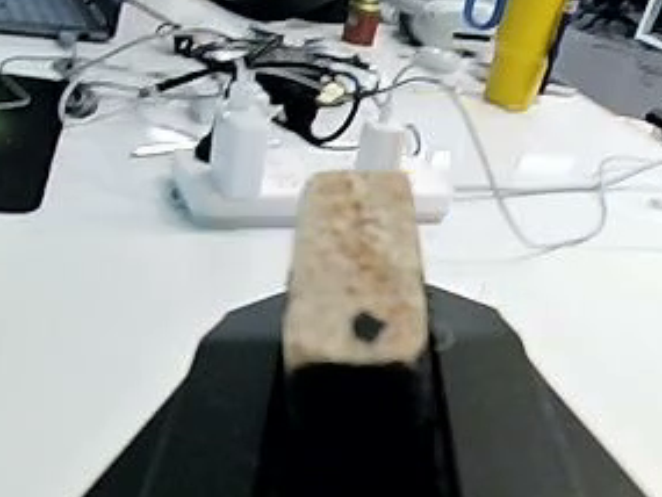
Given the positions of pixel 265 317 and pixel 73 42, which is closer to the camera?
pixel 265 317

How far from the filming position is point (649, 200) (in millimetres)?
734

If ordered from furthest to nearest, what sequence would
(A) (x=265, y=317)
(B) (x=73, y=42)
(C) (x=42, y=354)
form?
1. (B) (x=73, y=42)
2. (C) (x=42, y=354)
3. (A) (x=265, y=317)

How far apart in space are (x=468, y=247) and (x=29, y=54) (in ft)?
1.641

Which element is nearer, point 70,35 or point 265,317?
point 265,317

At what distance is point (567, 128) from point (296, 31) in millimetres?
435

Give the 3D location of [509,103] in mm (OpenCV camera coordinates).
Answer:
(241, -195, 940)

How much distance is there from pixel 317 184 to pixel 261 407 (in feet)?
0.094

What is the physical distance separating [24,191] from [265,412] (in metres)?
0.484

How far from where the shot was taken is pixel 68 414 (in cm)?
33.0

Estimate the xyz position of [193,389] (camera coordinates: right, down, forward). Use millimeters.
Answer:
(-14, 14, 72)

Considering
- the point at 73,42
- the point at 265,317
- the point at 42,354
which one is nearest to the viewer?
the point at 265,317

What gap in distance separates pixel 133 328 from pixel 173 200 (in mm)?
164

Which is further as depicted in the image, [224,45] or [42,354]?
[224,45]

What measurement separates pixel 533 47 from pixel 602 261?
0.416 meters

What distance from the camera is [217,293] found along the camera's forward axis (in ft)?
1.427

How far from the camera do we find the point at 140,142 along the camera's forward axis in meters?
0.612

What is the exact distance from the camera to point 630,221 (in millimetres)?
671

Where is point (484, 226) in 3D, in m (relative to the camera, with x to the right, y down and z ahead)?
(0.131, -0.018, 0.595)

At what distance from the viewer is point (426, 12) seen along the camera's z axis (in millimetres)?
1112

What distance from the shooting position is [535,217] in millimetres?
638

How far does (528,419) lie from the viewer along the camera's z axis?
0.066m

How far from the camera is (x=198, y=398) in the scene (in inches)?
2.78
